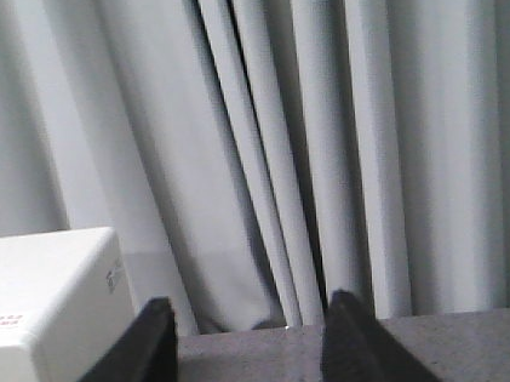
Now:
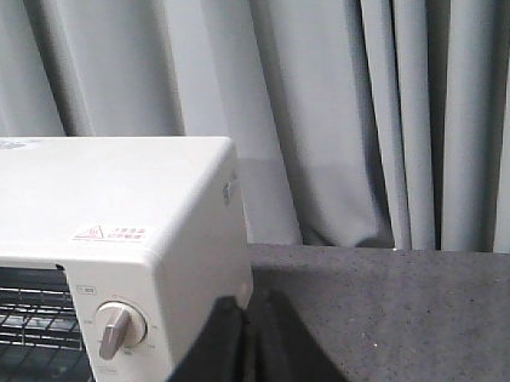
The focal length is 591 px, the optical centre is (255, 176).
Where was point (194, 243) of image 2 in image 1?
[77, 326]
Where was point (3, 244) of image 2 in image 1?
out of view
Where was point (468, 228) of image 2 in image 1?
hidden
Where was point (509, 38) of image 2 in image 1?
[358, 123]
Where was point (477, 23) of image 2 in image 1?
[330, 113]
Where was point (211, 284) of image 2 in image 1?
hidden
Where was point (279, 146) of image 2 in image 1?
[167, 238]
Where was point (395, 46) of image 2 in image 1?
[263, 136]
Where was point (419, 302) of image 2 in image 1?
[311, 373]
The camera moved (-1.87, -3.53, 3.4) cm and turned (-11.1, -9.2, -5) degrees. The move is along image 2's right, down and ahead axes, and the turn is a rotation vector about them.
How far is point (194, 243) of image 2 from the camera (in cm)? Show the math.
Match in image 1: (77, 326)
Lens distortion: small
With the camera's turn undone = (77, 326) rotated by (11.1, 9.2, 5) degrees = (173, 194)
Disparity in y = 194 − 243 = -49 px
Pixels from centre = 194 − 176 = 18 px
Depth = (focal length × move down − pixels from centre × move ahead) ÷ disparity = (591 × (-3.53) − 18 × 3.4) ÷ (-49) = (-2086.23 − 61.2) ÷ (-49) = -2147.43 ÷ (-49) = 43.8 cm
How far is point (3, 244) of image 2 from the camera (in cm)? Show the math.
Match in image 1: out of view, so can't triangulate
Depth by eye ≈ 40.8 cm
